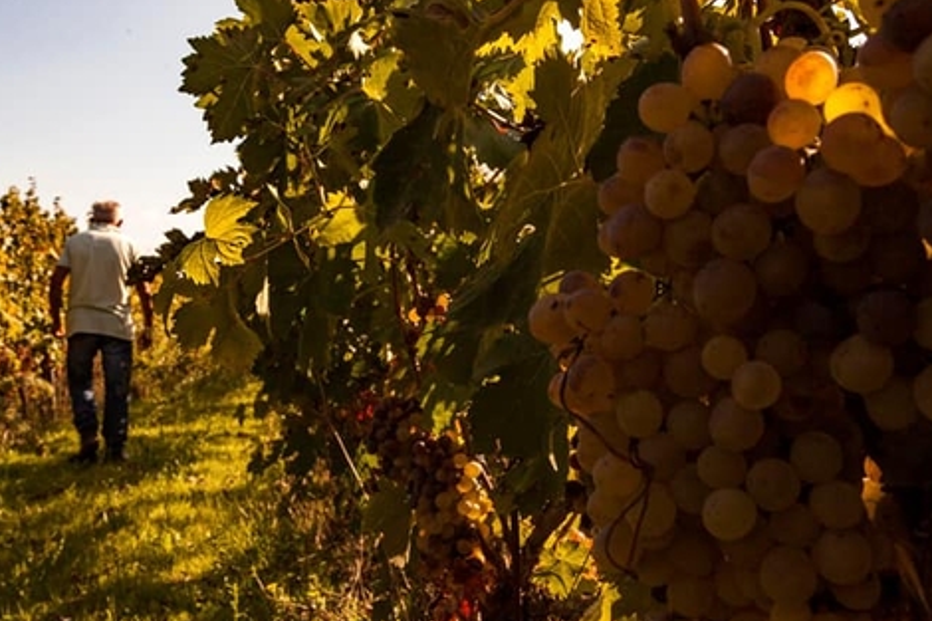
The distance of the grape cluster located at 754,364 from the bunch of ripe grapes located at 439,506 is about 66.1 centimeters.
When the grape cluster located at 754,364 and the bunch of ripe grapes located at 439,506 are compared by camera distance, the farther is the bunch of ripe grapes.
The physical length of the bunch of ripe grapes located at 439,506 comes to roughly 18.4 centimeters.
